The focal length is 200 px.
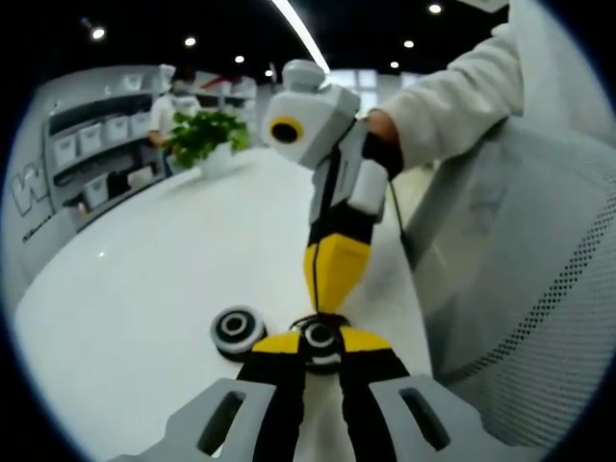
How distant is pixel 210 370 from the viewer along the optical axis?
0.11 metres

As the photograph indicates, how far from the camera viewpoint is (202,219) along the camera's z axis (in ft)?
1.16

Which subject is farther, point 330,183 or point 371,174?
point 330,183

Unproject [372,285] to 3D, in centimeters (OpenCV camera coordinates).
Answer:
(5.4, 4.6, 18.4)

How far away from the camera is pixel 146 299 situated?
0.17 metres

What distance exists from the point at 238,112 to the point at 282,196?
398.4 centimetres

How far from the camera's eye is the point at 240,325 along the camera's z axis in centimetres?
13.0

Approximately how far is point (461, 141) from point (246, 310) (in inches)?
10.39

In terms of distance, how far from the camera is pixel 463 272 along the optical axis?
0.506ft

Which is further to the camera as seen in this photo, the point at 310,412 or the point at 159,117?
the point at 159,117

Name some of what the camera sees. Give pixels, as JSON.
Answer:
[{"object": "ring", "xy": [325, 317]}]

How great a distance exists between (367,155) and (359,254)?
2.51 inches

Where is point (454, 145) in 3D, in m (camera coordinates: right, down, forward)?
(0.152, -0.098, 0.168)

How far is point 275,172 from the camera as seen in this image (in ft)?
2.14

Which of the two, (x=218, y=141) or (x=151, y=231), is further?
(x=218, y=141)

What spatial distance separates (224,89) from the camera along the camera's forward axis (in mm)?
2572

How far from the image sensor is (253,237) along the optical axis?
0.916 feet

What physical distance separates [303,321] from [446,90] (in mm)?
263
